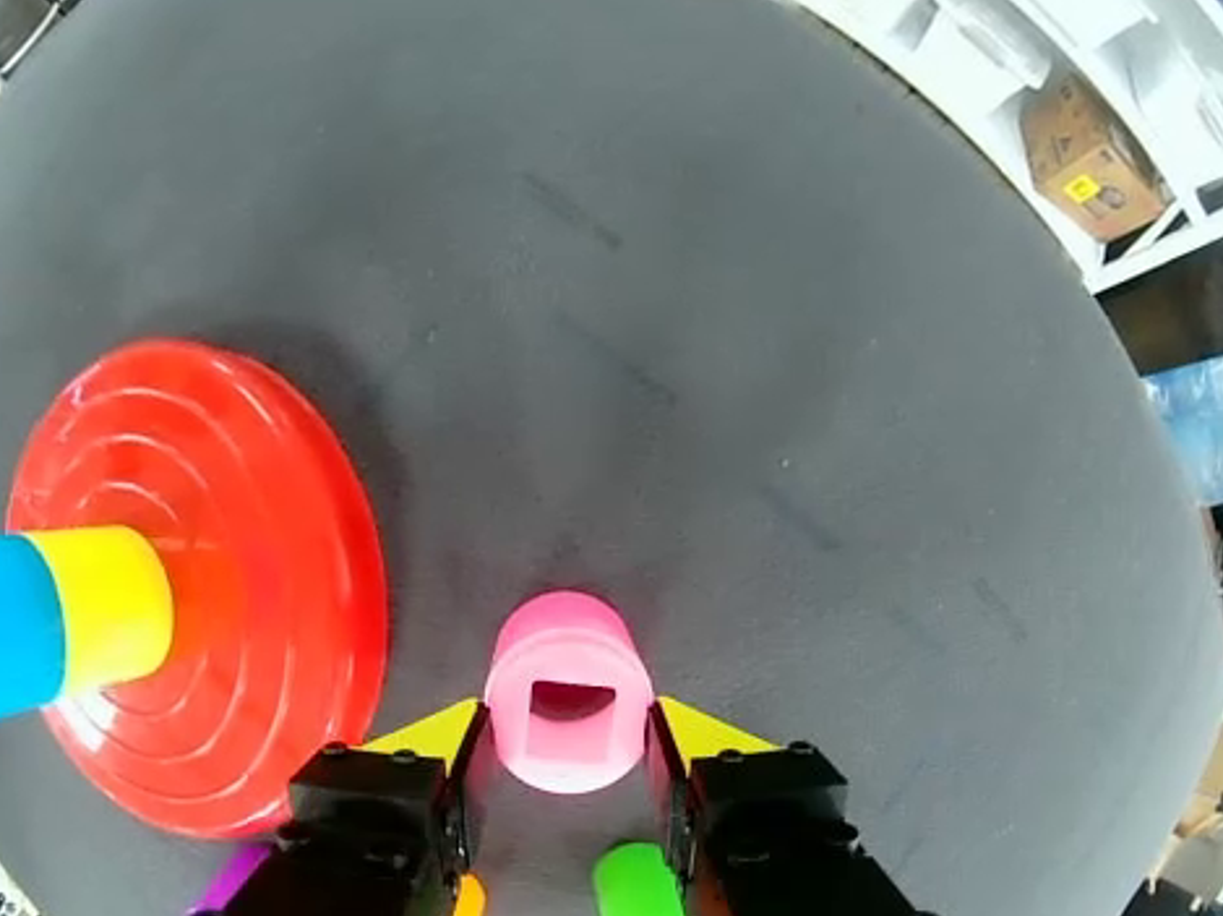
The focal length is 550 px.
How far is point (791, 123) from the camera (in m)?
0.172
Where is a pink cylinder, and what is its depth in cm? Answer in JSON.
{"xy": [567, 687], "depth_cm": 10.7}
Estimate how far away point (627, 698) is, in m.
0.101
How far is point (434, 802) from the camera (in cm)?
6.8
